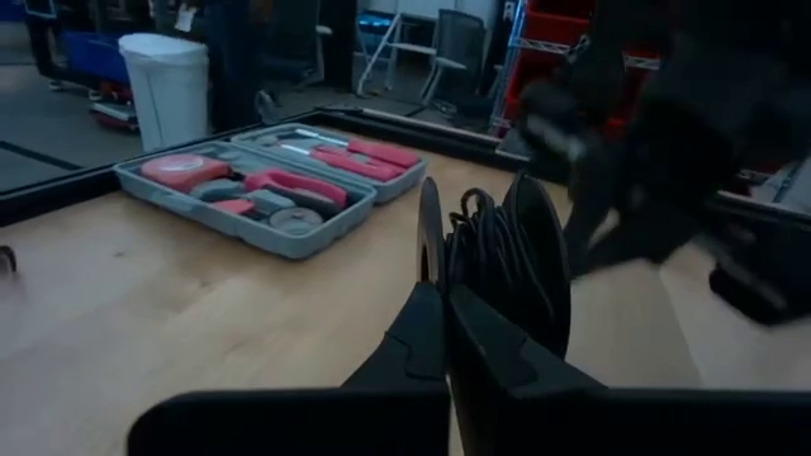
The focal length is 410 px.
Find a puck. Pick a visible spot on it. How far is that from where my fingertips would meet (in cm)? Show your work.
Where the fingertips would meet: at (446, 303), depth ≈ 11.0 cm
Puck: at (297, 221), depth ≈ 32.3 cm
Ahead = object depth - fingertip depth = 32.3 - 11.0 = 21.3 cm
Right of the fingertips ≈ -9.7 cm
Down from the fingertips ≈ -2.7 cm
Total distance = √(ahead² + right² + down²) = √(21.3² + (-9.7)² + (-2.7)²) = 23.6 cm
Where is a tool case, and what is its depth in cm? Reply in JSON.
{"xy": [389, 189], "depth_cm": 40.1}
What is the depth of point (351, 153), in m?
0.48
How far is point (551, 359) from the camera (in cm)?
6.6
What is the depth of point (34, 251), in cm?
26.8
